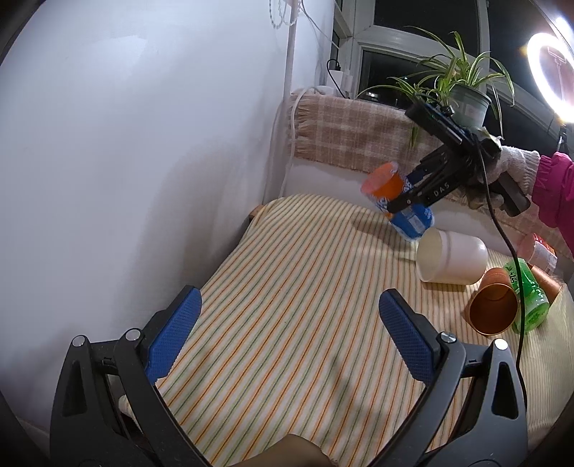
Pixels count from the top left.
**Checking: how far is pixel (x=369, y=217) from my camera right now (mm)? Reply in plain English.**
Pixel (x=369, y=217) appears at a camera distance of 377 millimeters.

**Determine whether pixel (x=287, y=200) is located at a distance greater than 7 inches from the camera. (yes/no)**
yes

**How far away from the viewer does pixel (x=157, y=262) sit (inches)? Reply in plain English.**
Pixel (x=157, y=262) is at a depth of 8 inches.

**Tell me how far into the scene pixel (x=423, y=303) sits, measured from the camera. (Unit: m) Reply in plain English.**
The camera sees pixel (x=423, y=303) at a depth of 0.22 meters.

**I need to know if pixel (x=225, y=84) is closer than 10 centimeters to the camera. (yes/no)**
no

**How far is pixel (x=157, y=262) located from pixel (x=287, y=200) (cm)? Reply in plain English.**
Straight-line distance, pixel (x=157, y=262) to pixel (x=287, y=200): 26 centimeters.

